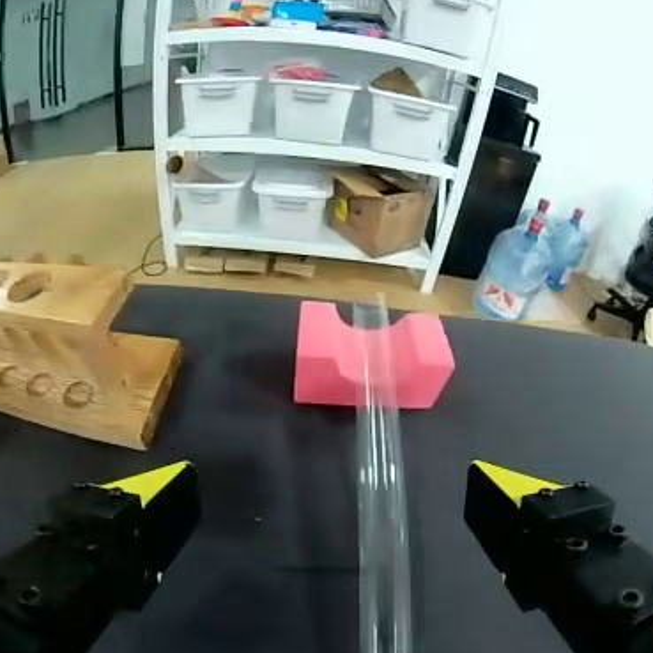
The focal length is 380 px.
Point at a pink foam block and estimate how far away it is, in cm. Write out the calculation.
Pixel: (330, 349)
Endpoints: (298, 351), (453, 363)
Apparent span = sqrt((453 - 298)^2 + (363 - 351)^2) = 155 px
Real span ≈ 8.0 cm
Depth = focal length * real span / apparent span = 380 * 8.0 / 155 = 19.6 cm
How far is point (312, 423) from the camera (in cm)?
19.4
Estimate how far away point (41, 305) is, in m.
0.106
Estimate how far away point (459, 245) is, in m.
1.634
